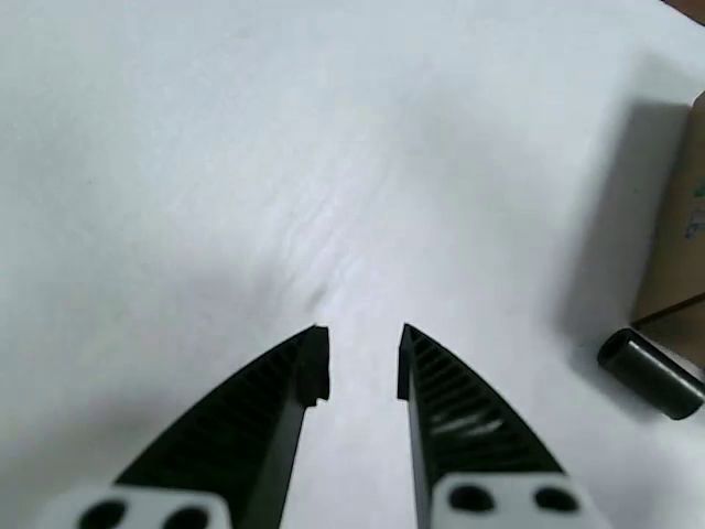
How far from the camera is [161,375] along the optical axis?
0.16m

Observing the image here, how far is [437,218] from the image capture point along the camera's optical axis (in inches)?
8.20

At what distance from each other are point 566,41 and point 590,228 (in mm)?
119

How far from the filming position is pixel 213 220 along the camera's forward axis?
0.19 meters

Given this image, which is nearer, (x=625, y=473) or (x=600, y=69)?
(x=625, y=473)

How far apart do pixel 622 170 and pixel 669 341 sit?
86 mm

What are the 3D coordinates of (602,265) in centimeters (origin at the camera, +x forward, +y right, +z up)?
(21.6, 10.7, 0.0)

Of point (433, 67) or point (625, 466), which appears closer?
point (625, 466)

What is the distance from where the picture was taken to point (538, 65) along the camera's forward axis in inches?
10.28

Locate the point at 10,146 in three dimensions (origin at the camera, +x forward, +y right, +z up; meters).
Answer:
(0.184, -0.127, 0.044)

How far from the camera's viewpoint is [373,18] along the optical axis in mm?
251

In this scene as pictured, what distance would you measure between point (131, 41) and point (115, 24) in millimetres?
12

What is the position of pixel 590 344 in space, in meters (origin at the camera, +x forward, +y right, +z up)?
(0.198, 0.094, -0.032)

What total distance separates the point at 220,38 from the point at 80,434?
0.17 metres

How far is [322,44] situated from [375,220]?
3.79 inches

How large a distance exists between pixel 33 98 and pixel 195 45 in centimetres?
6.9

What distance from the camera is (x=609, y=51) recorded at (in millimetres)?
279

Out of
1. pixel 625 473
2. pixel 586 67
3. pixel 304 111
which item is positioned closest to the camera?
pixel 625 473

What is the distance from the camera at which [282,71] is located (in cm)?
22.5

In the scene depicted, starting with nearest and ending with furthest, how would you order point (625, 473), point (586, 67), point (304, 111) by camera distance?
point (625, 473) → point (304, 111) → point (586, 67)

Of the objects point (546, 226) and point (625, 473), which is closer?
point (625, 473)

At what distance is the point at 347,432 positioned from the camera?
0.17 meters

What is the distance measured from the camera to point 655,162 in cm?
24.9
